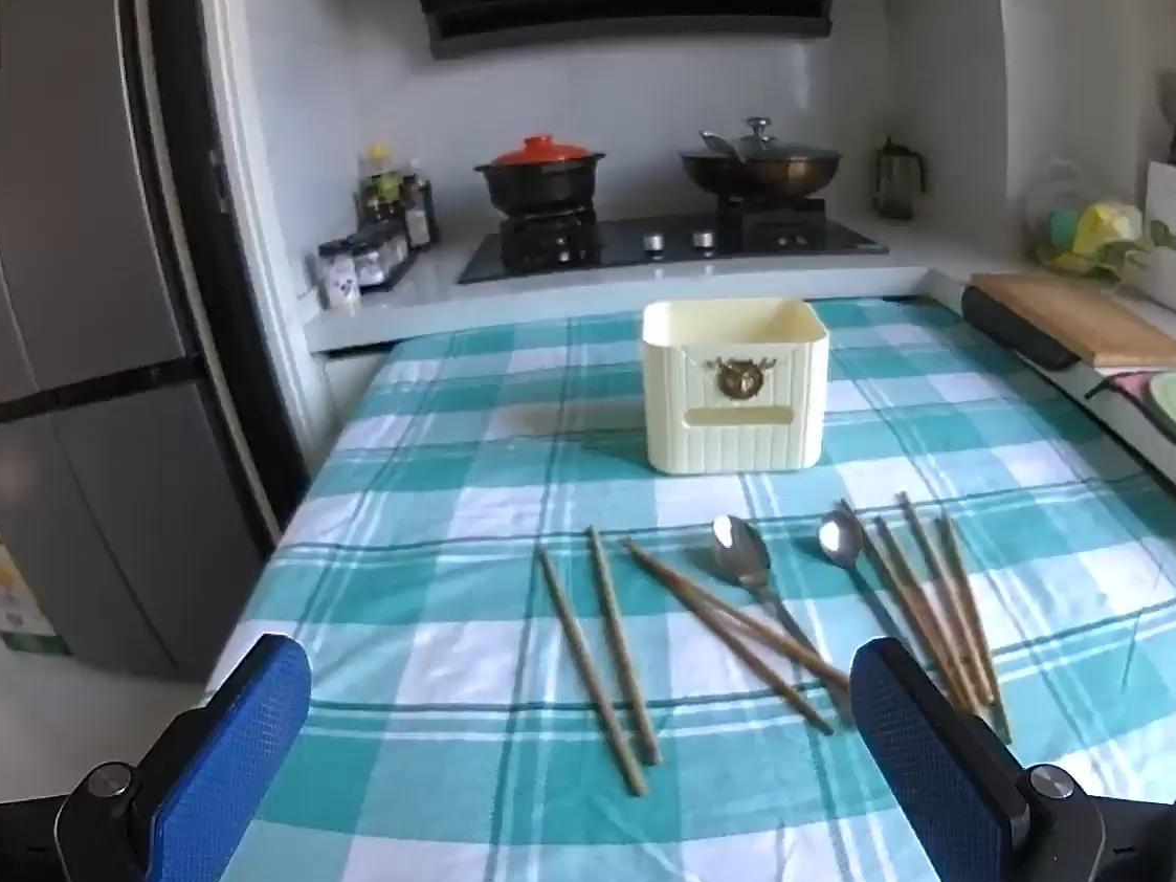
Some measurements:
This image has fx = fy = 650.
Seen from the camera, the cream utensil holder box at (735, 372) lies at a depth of 52.5 centimeters.
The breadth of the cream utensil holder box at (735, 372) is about 15.8 centimeters.
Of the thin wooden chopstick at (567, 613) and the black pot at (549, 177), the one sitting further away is the black pot.
